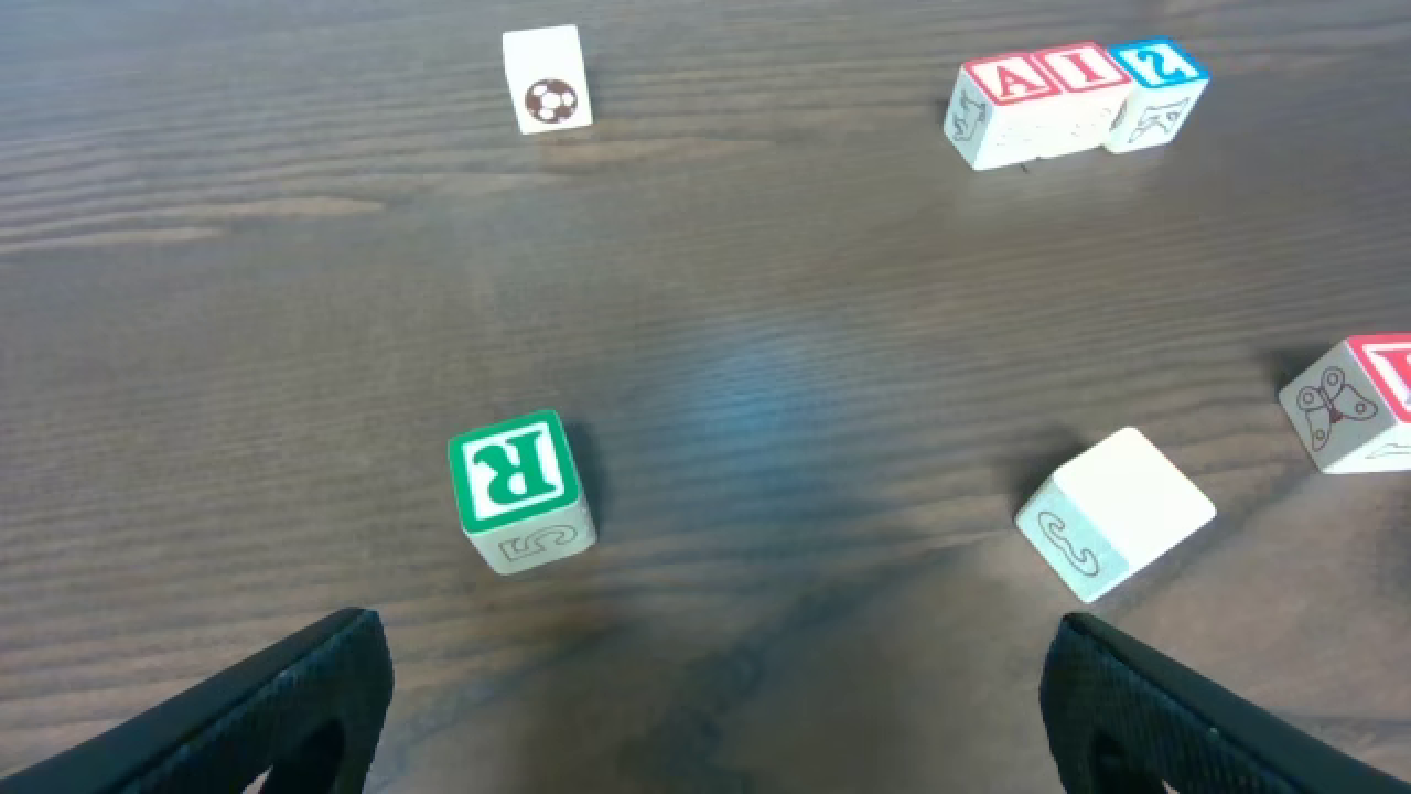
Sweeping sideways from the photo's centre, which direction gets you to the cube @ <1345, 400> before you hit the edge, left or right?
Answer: right
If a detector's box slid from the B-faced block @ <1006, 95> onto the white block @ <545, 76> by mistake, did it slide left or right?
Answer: left
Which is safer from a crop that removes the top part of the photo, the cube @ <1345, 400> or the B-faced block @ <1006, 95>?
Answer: the cube
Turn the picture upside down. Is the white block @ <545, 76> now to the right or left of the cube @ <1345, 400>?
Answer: right
